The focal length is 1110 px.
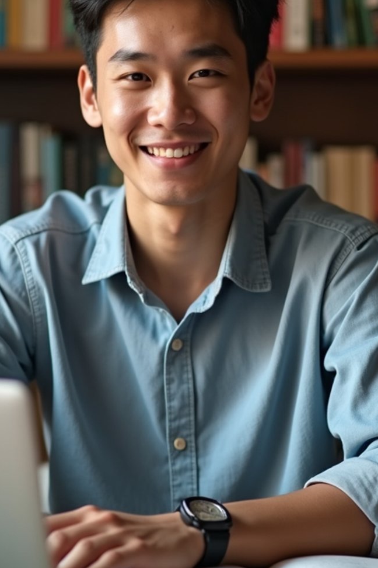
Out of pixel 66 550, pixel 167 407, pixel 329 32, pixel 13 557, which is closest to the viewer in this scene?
pixel 13 557

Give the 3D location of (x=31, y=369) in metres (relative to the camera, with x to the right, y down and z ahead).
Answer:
(-0.22, 0.12, 1.54)

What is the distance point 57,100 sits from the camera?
97.6 inches

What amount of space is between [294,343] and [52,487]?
38 cm

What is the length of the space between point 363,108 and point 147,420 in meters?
1.18

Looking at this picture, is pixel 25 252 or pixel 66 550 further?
pixel 25 252

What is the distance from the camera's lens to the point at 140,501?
4.90ft

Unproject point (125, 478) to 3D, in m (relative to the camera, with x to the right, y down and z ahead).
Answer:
(-0.09, 0.26, 1.50)

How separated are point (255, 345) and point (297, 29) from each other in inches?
36.0

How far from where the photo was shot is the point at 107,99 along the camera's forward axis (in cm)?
154

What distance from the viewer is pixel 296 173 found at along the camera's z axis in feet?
7.60

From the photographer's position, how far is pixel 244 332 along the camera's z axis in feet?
4.99

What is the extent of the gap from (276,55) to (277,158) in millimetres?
230

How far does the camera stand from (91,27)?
1560 millimetres

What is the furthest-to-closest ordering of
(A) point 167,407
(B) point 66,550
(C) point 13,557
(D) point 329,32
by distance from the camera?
1. (D) point 329,32
2. (A) point 167,407
3. (B) point 66,550
4. (C) point 13,557

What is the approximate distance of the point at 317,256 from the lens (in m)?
1.50

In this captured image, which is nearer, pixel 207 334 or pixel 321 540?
pixel 321 540

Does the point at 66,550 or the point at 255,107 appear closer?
the point at 66,550

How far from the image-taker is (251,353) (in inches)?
59.6

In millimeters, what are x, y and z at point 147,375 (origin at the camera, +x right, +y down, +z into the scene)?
(-56, 123, 1506)

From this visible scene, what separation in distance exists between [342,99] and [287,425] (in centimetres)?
112

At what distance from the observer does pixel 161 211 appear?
1.57m

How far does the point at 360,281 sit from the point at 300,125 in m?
1.05
